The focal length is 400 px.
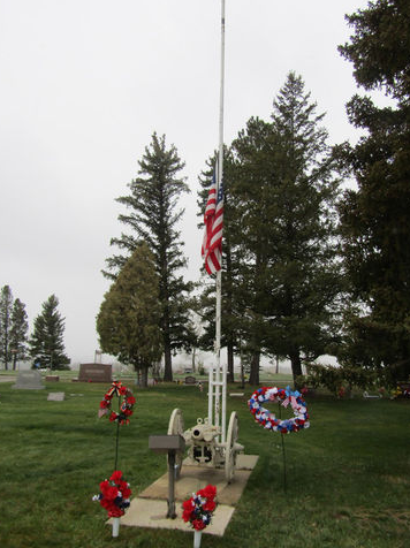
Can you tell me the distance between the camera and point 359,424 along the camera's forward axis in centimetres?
1327

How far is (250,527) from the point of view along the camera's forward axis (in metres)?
5.00

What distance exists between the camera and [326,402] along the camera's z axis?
1959 centimetres

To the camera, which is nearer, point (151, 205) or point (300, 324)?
point (300, 324)

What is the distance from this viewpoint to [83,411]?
1347 cm

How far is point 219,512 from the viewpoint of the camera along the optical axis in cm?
540

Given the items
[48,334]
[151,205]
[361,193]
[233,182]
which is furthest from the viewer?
[48,334]

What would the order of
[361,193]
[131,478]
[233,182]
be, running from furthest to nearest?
[233,182] > [361,193] > [131,478]

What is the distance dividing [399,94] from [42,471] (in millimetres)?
10877

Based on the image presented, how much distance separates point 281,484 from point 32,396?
13.9 m

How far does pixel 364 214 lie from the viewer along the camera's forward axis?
29.1ft

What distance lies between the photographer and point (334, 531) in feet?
16.3

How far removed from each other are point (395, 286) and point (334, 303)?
11079mm

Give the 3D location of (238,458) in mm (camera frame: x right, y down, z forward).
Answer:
(732, 3978, 8357)

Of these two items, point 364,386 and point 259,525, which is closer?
point 259,525

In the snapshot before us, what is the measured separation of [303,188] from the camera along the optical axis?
20387mm

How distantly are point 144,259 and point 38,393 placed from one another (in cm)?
1071

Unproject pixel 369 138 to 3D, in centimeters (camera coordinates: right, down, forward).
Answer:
(398, -327, 976)

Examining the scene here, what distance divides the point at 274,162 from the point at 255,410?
16.9 m

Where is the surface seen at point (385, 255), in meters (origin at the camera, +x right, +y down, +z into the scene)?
(4.15, -0.43, 9.12)

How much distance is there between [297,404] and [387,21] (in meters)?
8.29

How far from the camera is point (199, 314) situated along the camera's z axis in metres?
26.4
